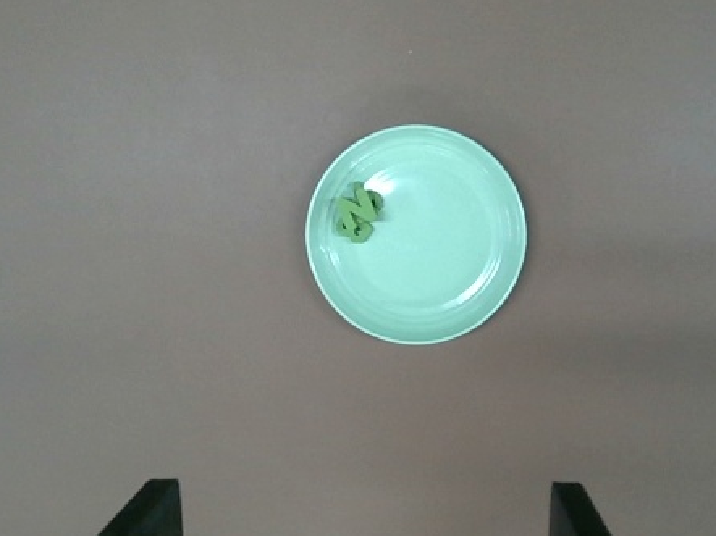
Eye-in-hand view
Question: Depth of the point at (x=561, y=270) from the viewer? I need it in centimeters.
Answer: Maybe 58 centimeters.

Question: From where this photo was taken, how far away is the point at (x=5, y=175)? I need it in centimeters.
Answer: 64 centimeters from the camera.

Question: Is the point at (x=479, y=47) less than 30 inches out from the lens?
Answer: Yes.

